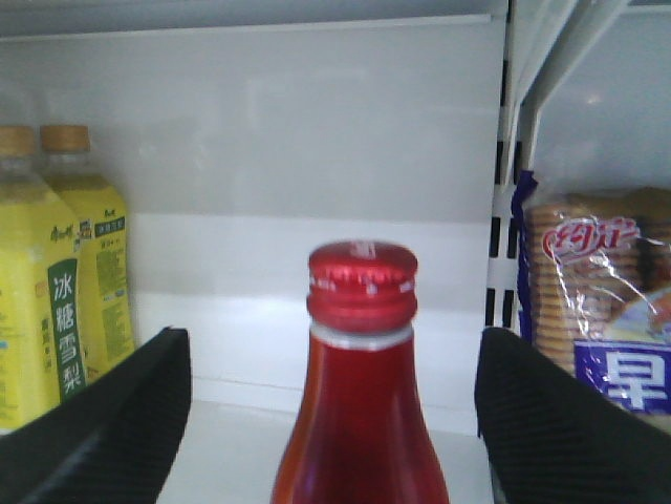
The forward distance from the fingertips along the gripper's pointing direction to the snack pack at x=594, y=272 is 5 in.
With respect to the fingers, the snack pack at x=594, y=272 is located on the right.
